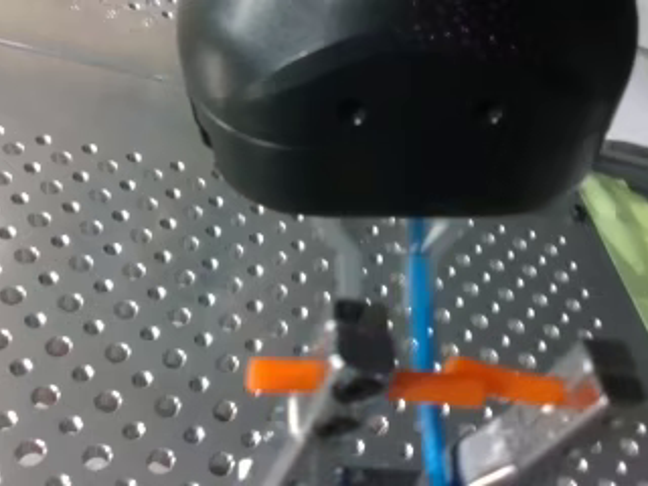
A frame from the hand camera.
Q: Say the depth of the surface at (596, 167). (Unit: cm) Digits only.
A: 43.1
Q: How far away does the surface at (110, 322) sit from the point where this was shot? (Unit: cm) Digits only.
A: 23.4
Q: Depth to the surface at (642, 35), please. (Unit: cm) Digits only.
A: 67.7
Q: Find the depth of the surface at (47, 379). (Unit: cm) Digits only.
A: 21.3
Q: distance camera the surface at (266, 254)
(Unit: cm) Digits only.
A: 28.1
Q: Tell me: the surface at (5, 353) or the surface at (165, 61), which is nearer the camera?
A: surface at (5, 353)
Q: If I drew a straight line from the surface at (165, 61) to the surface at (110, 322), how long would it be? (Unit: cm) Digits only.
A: 18.4
